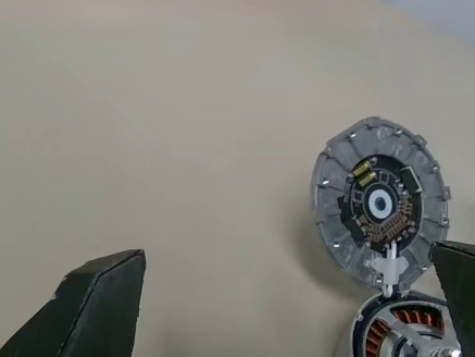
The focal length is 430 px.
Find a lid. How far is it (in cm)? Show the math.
Location: (380, 193)
Edge pixels: (344, 271), (413, 134)
Size in the image = √((413 − 344)² + (271 − 134)²) = 153 px
Actual size ≈ 7.8 cm
Distance from the camera = focal length × actual size ÷ size in the image = 430 × 7.8 ÷ 153 = 21.9 cm
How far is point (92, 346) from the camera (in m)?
0.070
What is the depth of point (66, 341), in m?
0.063
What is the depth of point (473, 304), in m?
0.086
